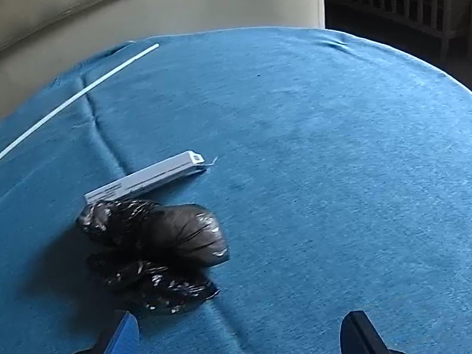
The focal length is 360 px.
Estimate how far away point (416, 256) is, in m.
0.24
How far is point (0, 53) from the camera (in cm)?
56.2
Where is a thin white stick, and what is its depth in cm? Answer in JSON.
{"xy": [52, 114], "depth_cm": 54.0}
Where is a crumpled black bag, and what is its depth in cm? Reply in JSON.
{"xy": [158, 246], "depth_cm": 24.9}
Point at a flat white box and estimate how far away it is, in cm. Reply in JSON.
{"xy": [149, 181], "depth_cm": 30.5}
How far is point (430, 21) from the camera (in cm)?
147.6
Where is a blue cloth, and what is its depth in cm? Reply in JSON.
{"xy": [356, 184], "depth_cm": 30.4}
